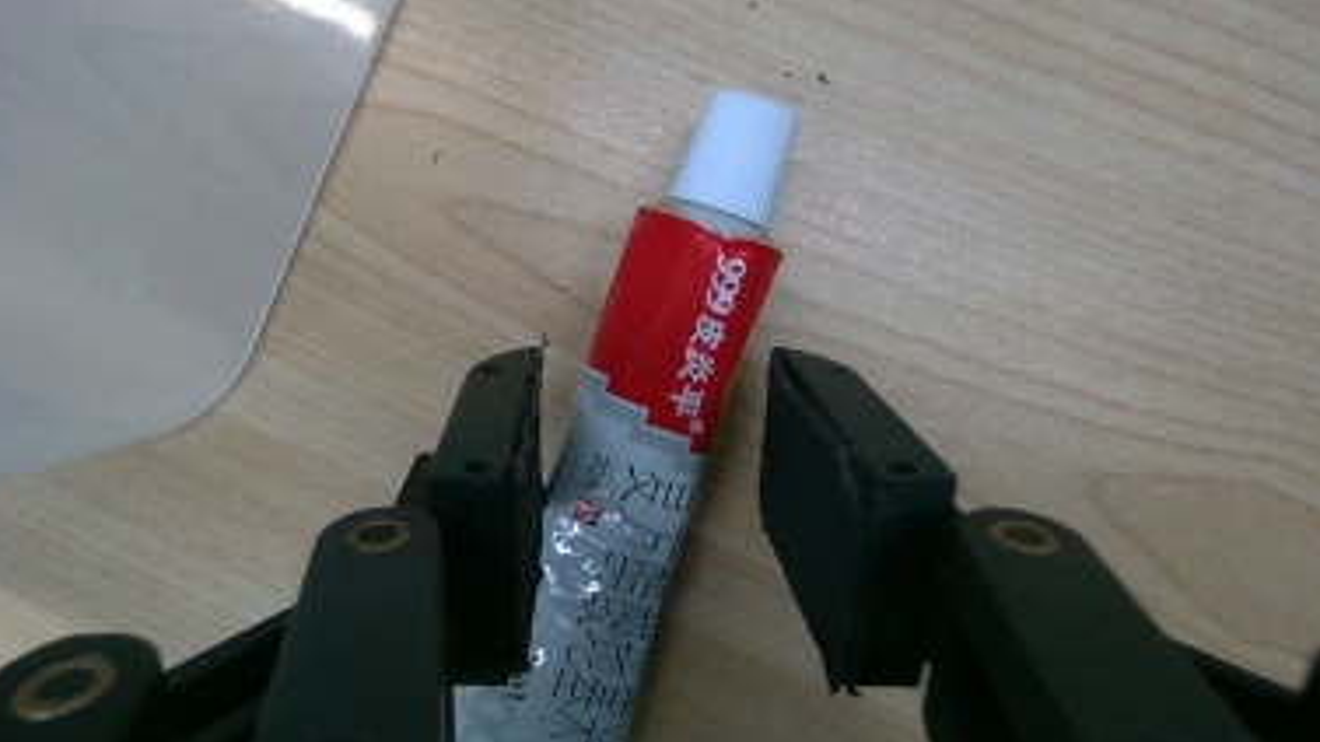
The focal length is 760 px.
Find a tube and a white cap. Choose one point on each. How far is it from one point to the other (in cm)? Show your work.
Tube: at (544, 726), depth ≈ 10.2 cm
White cap: at (730, 180), depth ≈ 10.6 cm
Gap in the image plane ≈ 7.8 cm
Depth gap = 10.6 - 10.2 = 0.4 cm
Distance = sqrt(gap in the image plane^2 + depth gap^2) = sqrt(7.8^2 + 0.4^2) = 7.8 cm
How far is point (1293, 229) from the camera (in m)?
0.11
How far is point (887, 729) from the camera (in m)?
0.12
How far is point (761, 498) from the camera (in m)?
0.10
